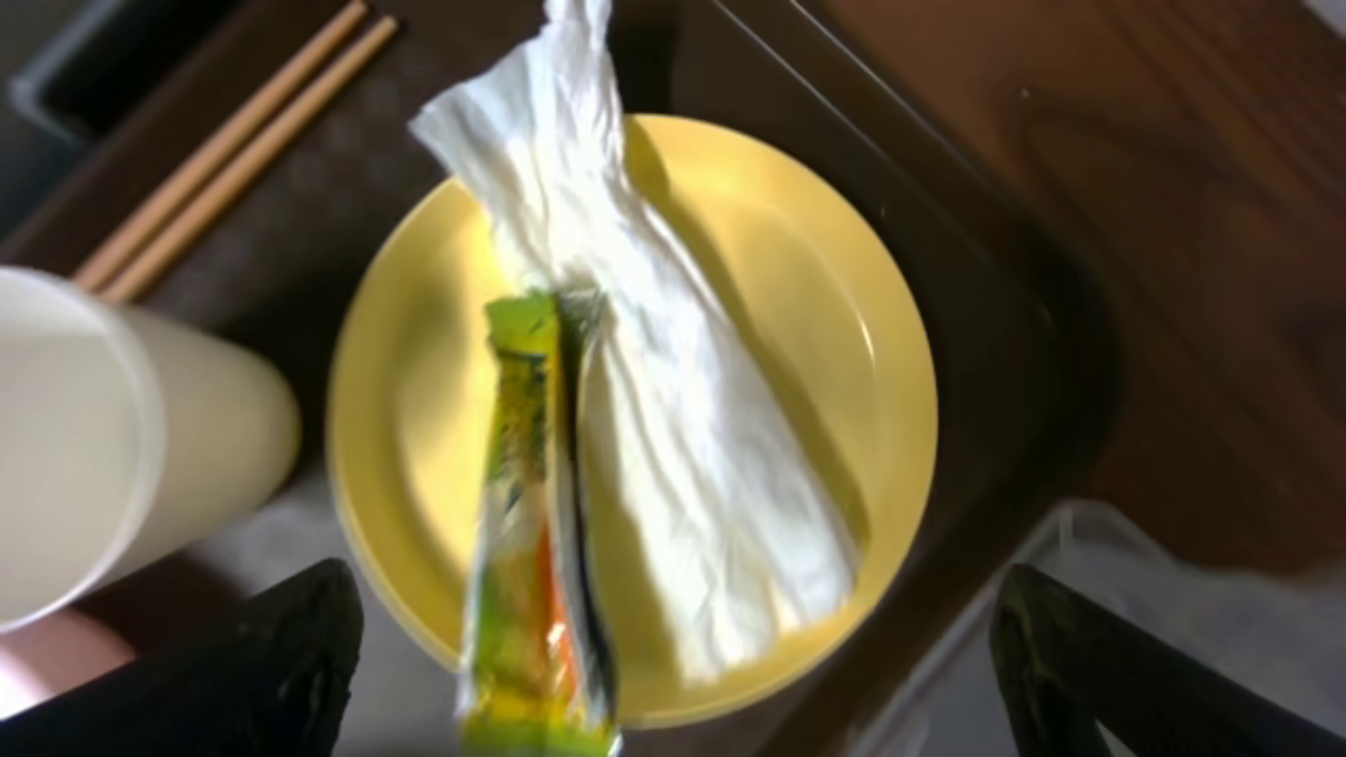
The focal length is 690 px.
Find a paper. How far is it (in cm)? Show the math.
Pixel: (745, 537)
Endpoints: (506, 56), (790, 627)
Size in pixels = √((790 − 506)² + (627 − 56)²) = 638 px
Real size ≈ 19.0 cm
Distance from the camera = focal length × real size / size in pixels = 690 × 19.0 / 638 = 20.5 cm
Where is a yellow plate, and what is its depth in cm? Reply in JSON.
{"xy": [787, 249], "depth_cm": 22.7}
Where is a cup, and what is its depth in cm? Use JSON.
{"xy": [148, 411], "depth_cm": 14.1}
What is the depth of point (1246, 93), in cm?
24.8
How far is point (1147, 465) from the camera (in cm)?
23.9
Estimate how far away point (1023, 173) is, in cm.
24.2
